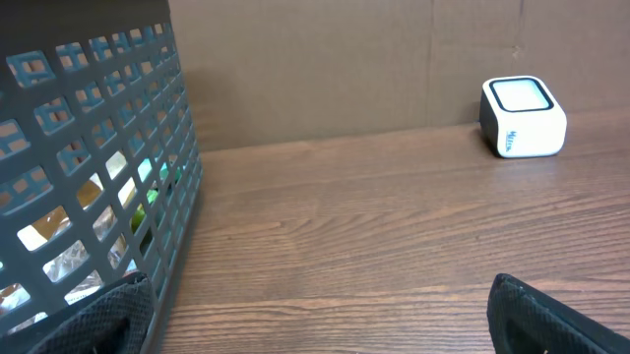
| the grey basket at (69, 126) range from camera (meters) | 0.165 |
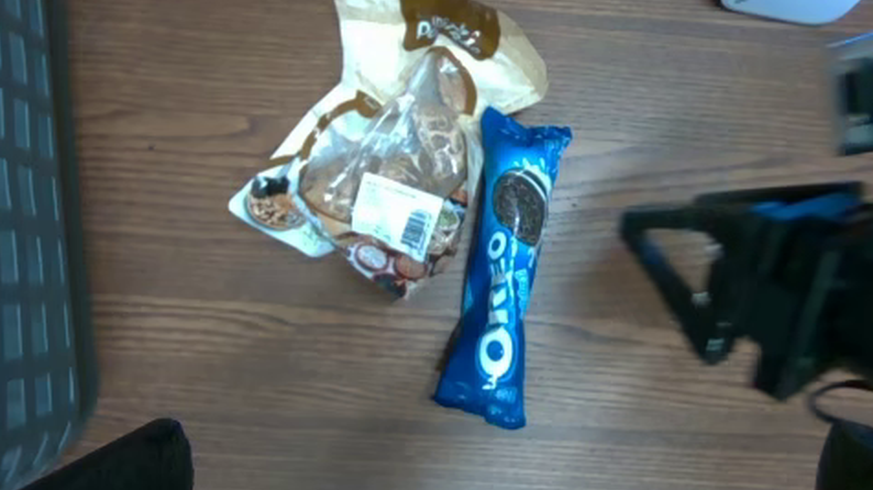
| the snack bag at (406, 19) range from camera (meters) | 0.378 |
